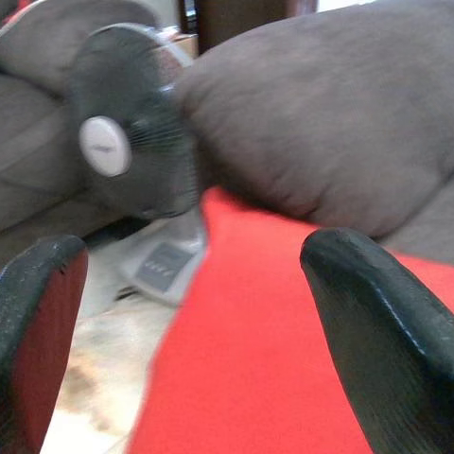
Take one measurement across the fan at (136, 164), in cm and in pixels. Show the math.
Physical size ≈ 52.2 cm
Endpoints: (125, 24), (147, 293)
Size in pixels = √((147 − 125)² + (293 − 24)²) = 270 px
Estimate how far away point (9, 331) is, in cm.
6.0
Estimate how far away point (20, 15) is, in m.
0.963
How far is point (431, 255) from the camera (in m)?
0.324
